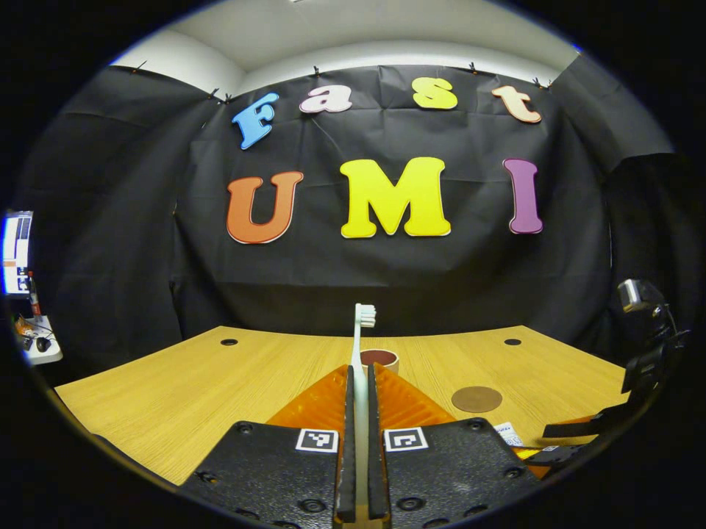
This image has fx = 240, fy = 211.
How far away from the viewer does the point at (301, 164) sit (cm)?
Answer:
75.6 cm.
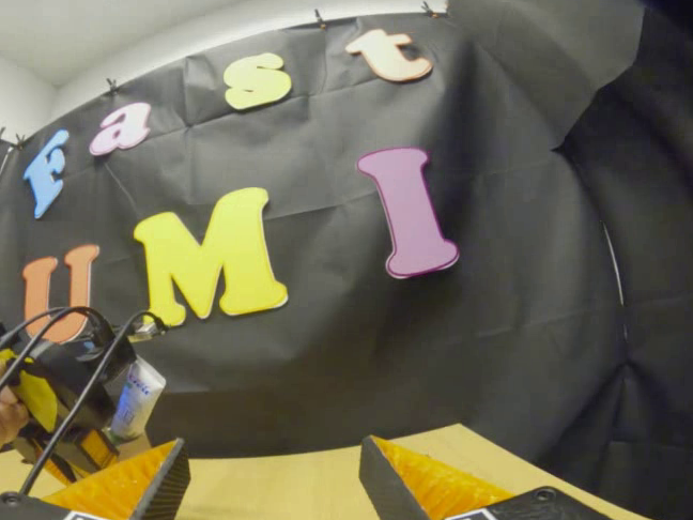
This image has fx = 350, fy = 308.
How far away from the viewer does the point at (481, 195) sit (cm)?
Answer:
68.6 cm.
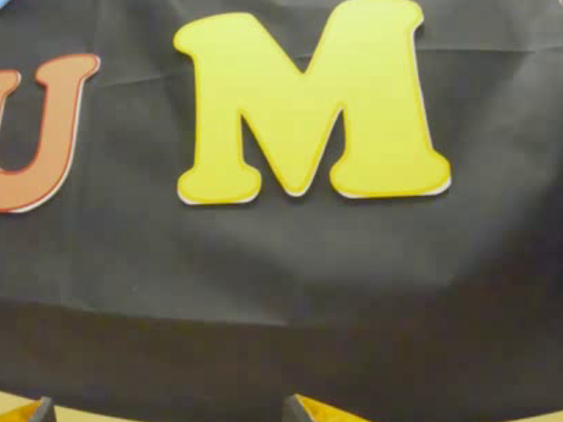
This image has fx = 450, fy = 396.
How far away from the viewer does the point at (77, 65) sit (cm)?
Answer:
67.5 cm.
